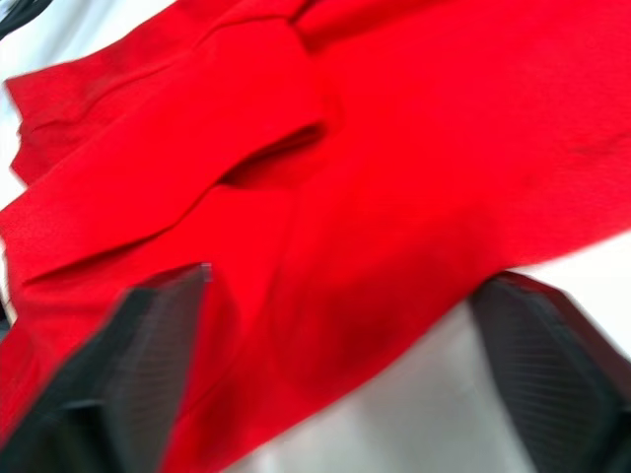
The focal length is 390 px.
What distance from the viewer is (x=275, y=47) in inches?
4.84

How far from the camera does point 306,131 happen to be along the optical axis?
4.58 inches

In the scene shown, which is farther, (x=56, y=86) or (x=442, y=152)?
(x=56, y=86)

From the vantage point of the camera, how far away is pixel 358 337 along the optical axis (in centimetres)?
9.6

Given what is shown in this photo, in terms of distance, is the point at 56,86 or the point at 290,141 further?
the point at 56,86

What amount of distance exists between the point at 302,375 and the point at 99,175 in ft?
0.287

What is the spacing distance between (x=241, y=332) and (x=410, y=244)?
0.050 m

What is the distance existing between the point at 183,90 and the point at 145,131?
1.9 cm

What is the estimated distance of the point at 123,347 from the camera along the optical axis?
0.062 metres

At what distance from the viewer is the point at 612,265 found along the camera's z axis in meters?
0.087

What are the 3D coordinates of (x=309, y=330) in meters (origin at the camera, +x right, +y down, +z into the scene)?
(-0.001, 0.025, 0.100)

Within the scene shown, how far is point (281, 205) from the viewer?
0.112 meters

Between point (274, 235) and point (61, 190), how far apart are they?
0.235 ft

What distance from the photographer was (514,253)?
88 millimetres

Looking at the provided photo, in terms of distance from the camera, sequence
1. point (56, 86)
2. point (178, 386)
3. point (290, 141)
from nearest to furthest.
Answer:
point (178, 386), point (290, 141), point (56, 86)

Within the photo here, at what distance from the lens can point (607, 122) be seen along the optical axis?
9.0cm

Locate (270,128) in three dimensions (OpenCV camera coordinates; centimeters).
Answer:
(-1.3, -3.1, 11.6)

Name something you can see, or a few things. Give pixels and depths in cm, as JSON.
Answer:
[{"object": "red cloth", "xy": [394, 148], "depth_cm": 10.6}]
